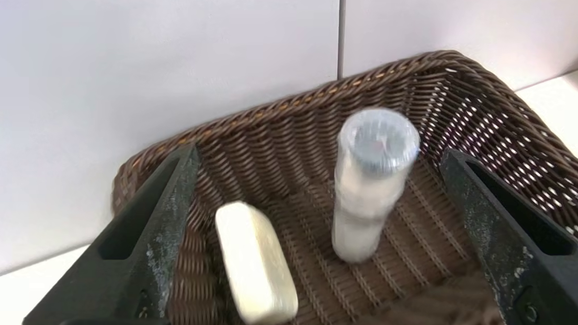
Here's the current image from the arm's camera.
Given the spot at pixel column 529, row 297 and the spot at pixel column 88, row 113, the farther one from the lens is the spot at pixel column 88, row 113.
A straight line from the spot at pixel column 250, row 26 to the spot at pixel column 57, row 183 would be 19.7 cm long.
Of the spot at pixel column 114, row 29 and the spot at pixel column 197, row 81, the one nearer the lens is the spot at pixel column 114, row 29.
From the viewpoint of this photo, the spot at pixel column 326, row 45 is 24.6 cm away.
